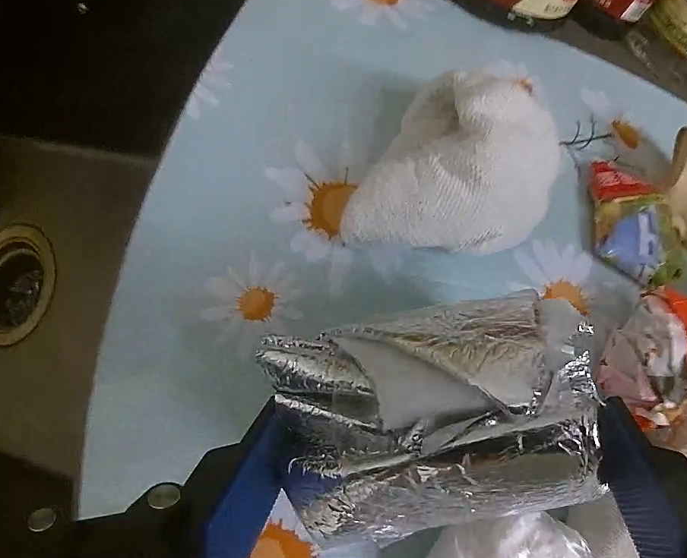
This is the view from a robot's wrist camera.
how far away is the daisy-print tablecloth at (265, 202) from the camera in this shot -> 187 mm.
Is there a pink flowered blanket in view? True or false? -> False.
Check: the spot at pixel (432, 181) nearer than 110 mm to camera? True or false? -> False.
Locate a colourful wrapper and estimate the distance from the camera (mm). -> (630, 232), 190 mm
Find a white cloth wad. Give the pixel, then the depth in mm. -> (455, 171), 153 mm
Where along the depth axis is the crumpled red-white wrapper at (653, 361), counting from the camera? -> 146 mm.
